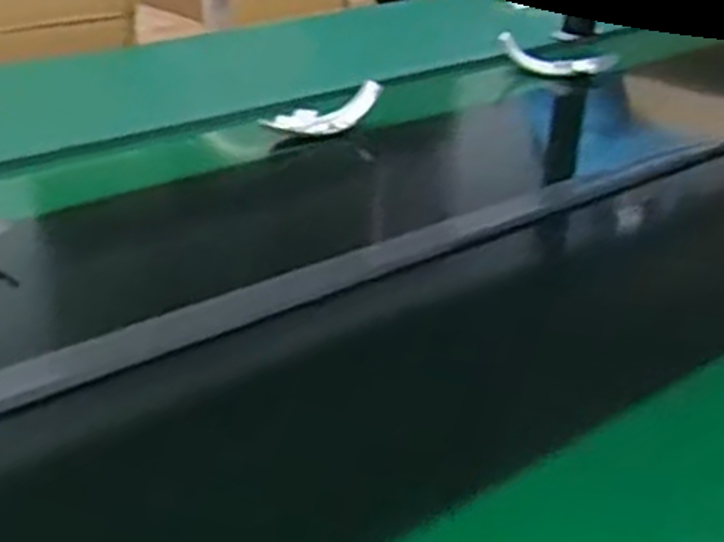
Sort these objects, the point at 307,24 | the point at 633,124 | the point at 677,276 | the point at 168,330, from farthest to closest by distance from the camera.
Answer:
the point at 633,124 > the point at 677,276 > the point at 307,24 > the point at 168,330

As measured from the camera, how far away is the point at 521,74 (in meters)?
1.626

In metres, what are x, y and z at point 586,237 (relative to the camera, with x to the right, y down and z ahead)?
(0.467, -0.069, 2.177)

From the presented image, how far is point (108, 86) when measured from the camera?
1.634 m

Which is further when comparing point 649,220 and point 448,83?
point 649,220

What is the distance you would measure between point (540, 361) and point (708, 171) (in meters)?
0.545

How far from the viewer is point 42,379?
0.769 meters

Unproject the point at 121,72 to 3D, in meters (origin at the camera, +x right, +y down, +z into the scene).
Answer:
(-0.387, -0.320, 1.653)

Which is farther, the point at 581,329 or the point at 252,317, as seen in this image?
the point at 581,329

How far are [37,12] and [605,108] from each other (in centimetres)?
129.1

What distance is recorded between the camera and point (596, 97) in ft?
7.768

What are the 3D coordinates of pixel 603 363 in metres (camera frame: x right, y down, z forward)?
(0.511, 0.195, 2.208)

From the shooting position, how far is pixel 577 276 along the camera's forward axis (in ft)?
7.213

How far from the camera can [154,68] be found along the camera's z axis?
1670 millimetres

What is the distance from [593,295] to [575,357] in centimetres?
14.3

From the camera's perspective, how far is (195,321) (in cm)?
84.4

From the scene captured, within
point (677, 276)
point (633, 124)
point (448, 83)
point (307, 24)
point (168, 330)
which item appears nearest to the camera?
point (168, 330)

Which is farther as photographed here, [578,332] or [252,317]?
[578,332]

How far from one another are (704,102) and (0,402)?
1.837m

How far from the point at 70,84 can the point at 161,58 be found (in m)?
0.161

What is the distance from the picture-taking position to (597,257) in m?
2.185

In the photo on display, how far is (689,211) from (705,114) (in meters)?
0.253

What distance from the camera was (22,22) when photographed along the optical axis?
5.391 ft
